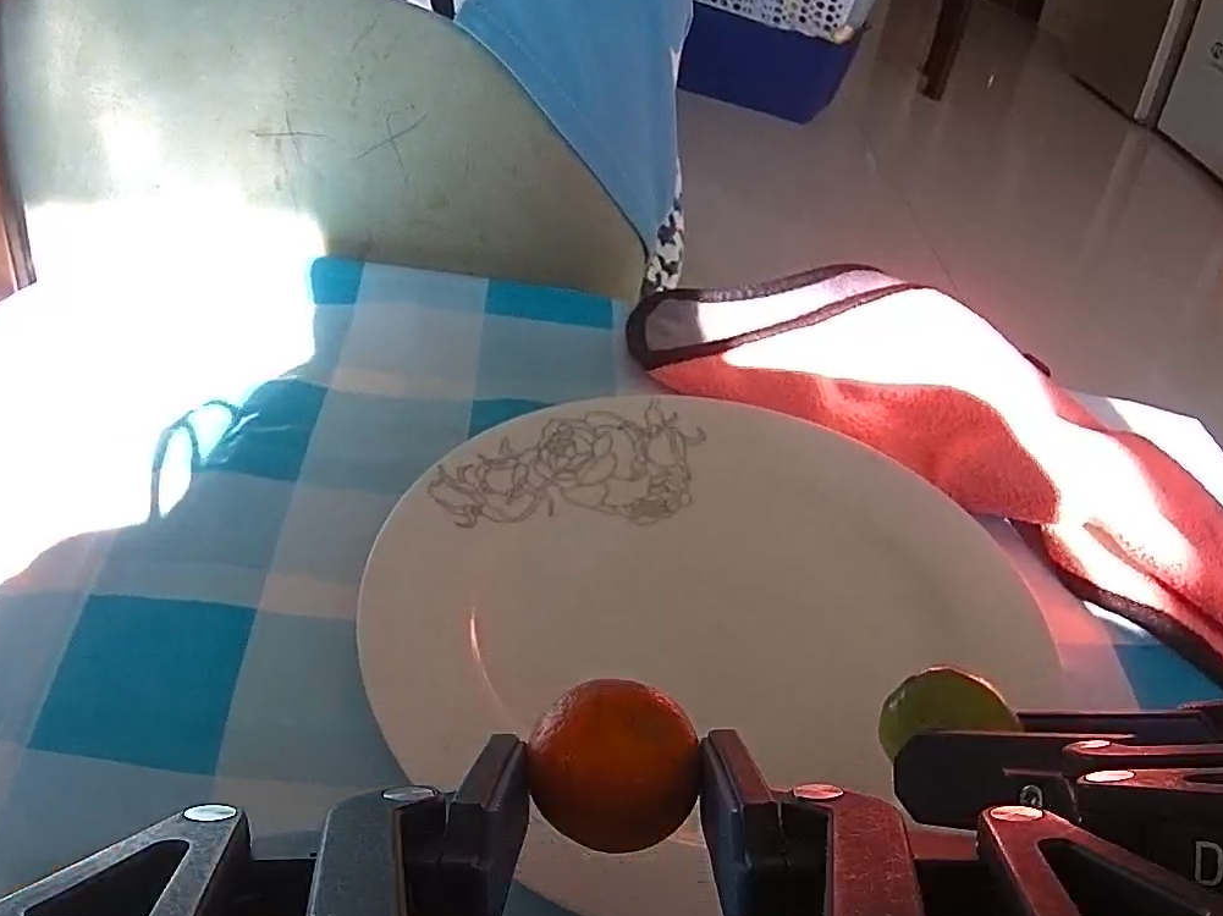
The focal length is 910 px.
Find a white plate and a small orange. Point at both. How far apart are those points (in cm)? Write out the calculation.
White plate: at (738, 558), depth ≈ 28.5 cm
Small orange: at (616, 757), depth ≈ 14.0 cm
Offset in the image plane ≈ 4.6 cm
Depth offset = 28.5 − 14.0 = 14.5 cm
Total distance = √(offset in the image plane² + depth offset²) = √(4.6² + 14.5²) = 15.2 cm
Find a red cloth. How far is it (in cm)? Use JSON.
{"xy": [866, 354], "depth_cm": 35.6}
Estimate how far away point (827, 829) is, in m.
0.094
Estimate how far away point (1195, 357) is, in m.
1.293
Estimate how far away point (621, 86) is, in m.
0.344
